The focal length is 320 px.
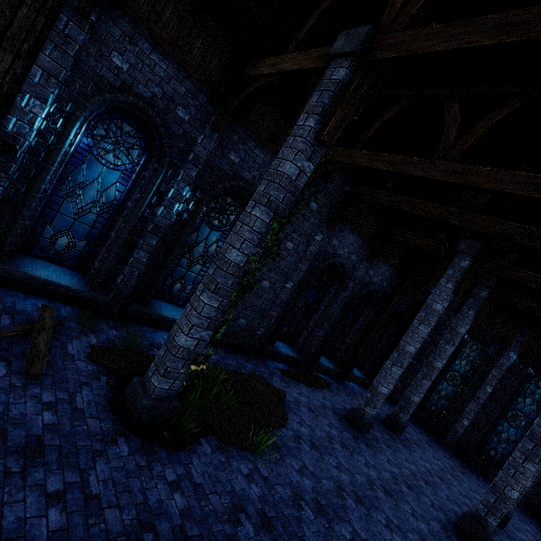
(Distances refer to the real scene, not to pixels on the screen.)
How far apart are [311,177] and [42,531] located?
29.4 ft

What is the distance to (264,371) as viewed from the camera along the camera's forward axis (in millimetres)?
10756

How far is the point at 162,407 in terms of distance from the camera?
206 inches

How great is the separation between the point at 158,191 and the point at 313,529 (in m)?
7.52

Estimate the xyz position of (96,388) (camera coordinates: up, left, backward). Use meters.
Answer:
(-2.03, 2.94, -5.47)

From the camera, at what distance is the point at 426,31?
4205 millimetres

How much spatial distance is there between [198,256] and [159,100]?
3948mm

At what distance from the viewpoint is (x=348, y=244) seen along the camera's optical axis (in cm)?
1224

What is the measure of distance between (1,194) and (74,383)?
3870 mm

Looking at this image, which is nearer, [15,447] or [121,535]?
[121,535]

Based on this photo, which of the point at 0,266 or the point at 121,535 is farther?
the point at 0,266

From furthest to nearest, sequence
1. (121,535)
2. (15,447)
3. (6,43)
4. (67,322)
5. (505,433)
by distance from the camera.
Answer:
(505,433), (67,322), (6,43), (15,447), (121,535)

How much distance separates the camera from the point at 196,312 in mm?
5130

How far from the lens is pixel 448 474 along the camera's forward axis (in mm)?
11364

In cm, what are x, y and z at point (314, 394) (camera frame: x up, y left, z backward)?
(-455, -162, -1139)

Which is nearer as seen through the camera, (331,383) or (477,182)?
(477,182)

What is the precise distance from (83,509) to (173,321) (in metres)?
5.54

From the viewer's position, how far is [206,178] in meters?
8.32

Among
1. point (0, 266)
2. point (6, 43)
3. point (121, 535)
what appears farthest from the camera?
point (0, 266)

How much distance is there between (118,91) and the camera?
22.1 ft

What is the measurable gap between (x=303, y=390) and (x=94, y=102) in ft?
32.5

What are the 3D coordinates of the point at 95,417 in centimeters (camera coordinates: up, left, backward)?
(-224, 264, -486)

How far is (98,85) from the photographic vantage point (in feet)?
21.4
